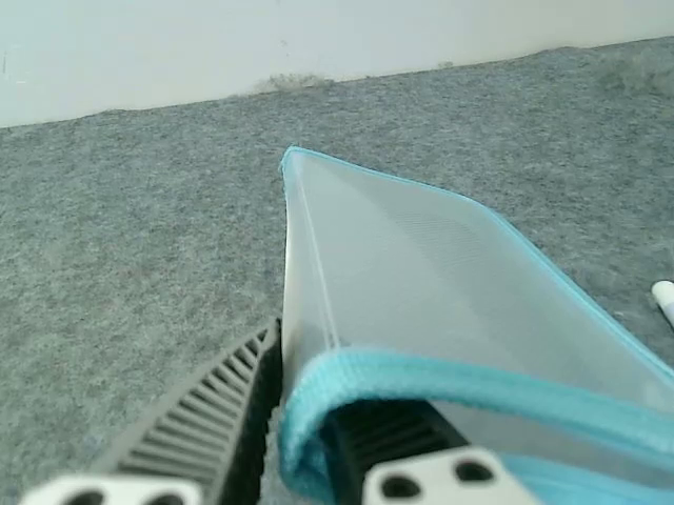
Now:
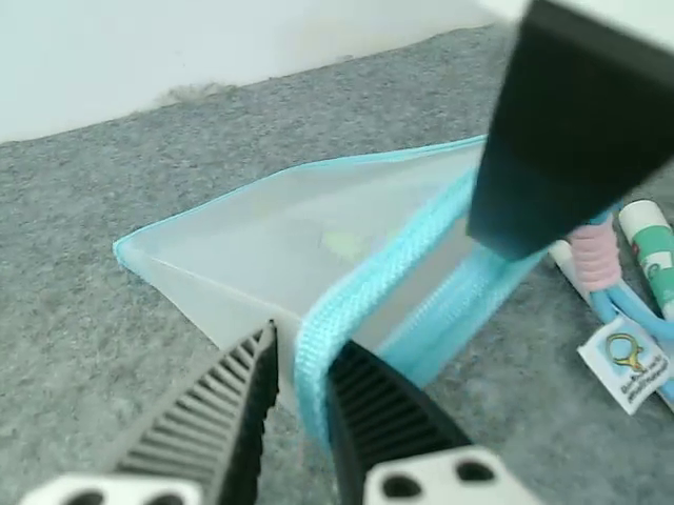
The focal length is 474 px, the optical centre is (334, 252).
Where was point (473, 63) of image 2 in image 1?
[580, 84]
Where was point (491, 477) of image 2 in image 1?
on the gripper
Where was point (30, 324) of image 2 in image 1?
[124, 284]
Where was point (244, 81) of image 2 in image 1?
[342, 77]
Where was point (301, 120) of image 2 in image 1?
[396, 122]
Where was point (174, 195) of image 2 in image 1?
[267, 180]
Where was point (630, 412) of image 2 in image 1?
out of view
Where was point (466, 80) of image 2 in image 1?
[571, 101]
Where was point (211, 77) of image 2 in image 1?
[310, 69]
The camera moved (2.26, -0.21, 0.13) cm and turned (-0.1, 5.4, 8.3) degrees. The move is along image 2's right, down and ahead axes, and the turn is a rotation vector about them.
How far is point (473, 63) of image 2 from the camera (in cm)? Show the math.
Same point in image 1: (580, 84)
Lens distortion: small
Without the rotation = (580, 84) rotated by (0.1, -5.4, -8.3) degrees = (501, 61)
Parallax in x = 501 - 473 = 28 px
Pixels from centre = 501 - 334 = 167 px
Depth = (focal length * move right - pixels from centre * move ahead) / parallax = (474 * 2.26 - 167 * 0.13) / 28 = (1071.24 - 21.71) / 28 = 1049.53 / 28 = 37.5 cm
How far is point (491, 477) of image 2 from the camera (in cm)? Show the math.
Same point in image 1: it moves with the camera, so can't triangulate
Depth ~ 7.1 cm
